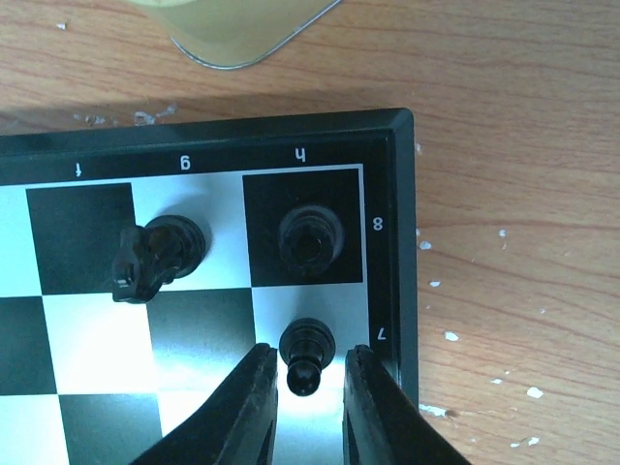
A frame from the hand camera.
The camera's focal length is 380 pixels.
I want to know the distance between the gripper fingertips and the black pawn located at (306, 341). 0.6 cm
How far is the board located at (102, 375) in front of your fingers, counting only the direction they point? 1.0 cm
Does the ray from the fingers go within 3 cm of the board? no
